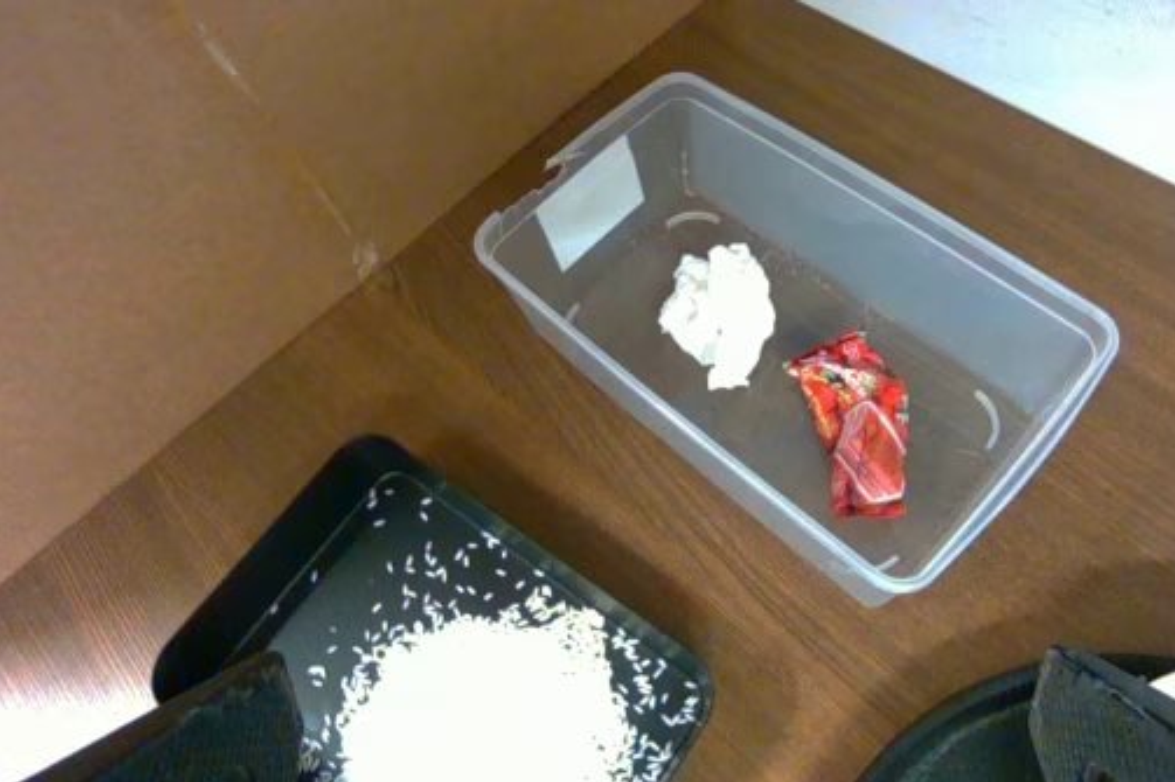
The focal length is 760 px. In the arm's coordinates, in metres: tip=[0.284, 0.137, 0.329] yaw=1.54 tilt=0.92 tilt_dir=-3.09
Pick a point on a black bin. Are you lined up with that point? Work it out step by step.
Black bin: pixel (251, 619)
Spot straight below the gripper: (740, 773)
Gap right in the image: about -0.288 m
Gap up in the image: about 0.079 m
Image right, in the arm's axes = (cos(yaw), sin(yaw)) = (cos(1.54), sin(1.54)) = (0.031, 1.000)
Image up, in the arm's axes = (-sin(yaw), cos(yaw)) = (-1.000, 0.031)
Move = gap right * image right + gap up * image up = -0.288 * (0.031, 1.000) + 0.079 * (-1.000, 0.031) = (-0.088, -0.286) m
New position = tip + move = (0.284, 0.137) + (-0.088, -0.286) = (0.196, -0.149) m
Distance to move = sqrt((-0.088)^2 + (-0.286)^2) = 0.299 m
Lined up (within 0.02 m)? 0.299 >= 0.02, so no
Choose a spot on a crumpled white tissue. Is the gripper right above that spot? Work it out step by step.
Crumpled white tissue: pixel (720, 313)
Spot straight below the gripper: (740, 773)
Gap right in the image: about -0.004 m
Gap up in the image: about 0.260 m
Image right, in the arm's axes = (cos(yaw), sin(yaw)) = (cos(1.54), sin(1.54)) = (0.031, 1.000)
Image up, in the arm's axes = (-sin(yaw), cos(yaw)) = (-1.000, 0.031)
Move = gap right * image right + gap up * image up = -0.004 * (0.031, 1.000) + 0.260 * (-1.000, 0.031) = (-0.260, 0.004) m
New position = tip + move = (0.284, 0.137) + (-0.260, 0.004) = (0.024, 0.141) m
Distance to move = sqrt((-0.260)^2 + 0.004^2) = 0.260 m
Lined up (within 0.02 m)? 0.260 >= 0.02, so no
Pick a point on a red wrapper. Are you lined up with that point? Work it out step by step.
Red wrapper: pixel (851, 421)
Spot straight below the gripper: (740, 773)
Gap right in the image: about 0.070 m
Gap up in the image: about 0.186 m
Image right, in the arm's axes = (cos(yaw), sin(yaw)) = (cos(1.54), sin(1.54)) = (0.031, 1.000)
Image up, in the arm's axes = (-sin(yaw), cos(yaw)) = (-1.000, 0.031)
Move = gap right * image right + gap up * image up = 0.070 * (0.031, 1.000) + 0.186 * (-1.000, 0.031) = (-0.184, 0.076) m
New position = tip + move = (0.284, 0.137) + (-0.184, 0.076) = (0.100, 0.213) m
Distance to move = sqrt((-0.184)^2 + 0.076^2) = 0.199 m
Lined up (within 0.02 m)? 0.199 >= 0.02, so no
